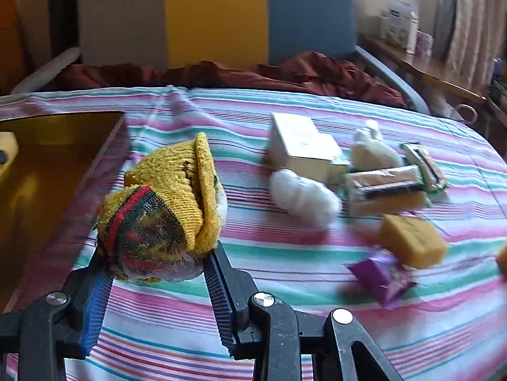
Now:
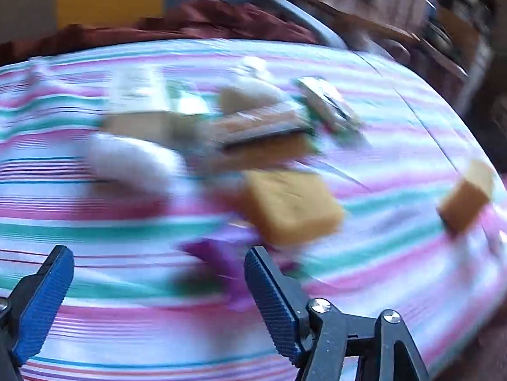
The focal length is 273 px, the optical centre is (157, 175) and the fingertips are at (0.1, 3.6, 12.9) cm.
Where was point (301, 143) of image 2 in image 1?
[415, 197]
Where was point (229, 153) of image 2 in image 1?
[370, 200]
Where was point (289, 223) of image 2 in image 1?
[420, 251]
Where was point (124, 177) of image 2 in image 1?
[302, 210]
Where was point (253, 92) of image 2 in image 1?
[379, 152]
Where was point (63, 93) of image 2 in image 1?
[217, 126]
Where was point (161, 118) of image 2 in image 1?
[326, 165]
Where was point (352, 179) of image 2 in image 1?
[440, 229]
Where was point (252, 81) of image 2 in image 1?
[376, 142]
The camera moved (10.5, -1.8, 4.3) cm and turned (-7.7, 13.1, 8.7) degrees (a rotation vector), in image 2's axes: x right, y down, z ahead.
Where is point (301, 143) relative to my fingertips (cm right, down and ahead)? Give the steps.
Match in image 1: (415, 197)
Lens distortion: too large to triangulate
Depth by eye ≈ 18.8 cm
Right of the camera ≈ 11.0 cm
Down from the camera ≈ -2.4 cm
From the fingertips = (right, down, depth) − fingertips = (11.0, -2.4, 18.8) − (0.1, 3.6, 12.9) = (10.9, -6.0, 5.9) cm
If I closed now, would that point be between the fingertips? no
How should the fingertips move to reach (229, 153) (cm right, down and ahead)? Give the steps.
Match in image 1: (370, 200)
Lens distortion: too large to triangulate
Depth by eye ≈ 21.1 cm
Right of the camera = (x − centre x) × depth ÷ focal length = (229 − 157) × 21.1 ÷ 273 = 5.6 cm
Down from the camera = (y − centre y) × depth ÷ focal length = (153 − 175) × 21.1 ÷ 273 = -1.7 cm
From the fingertips = (right, down, depth) − fingertips = (5.6, -1.7, 21.1) − (0.1, 3.6, 12.9) = (5.5, -5.3, 8.2) cm
If I closed now, would that point be between the fingertips? no
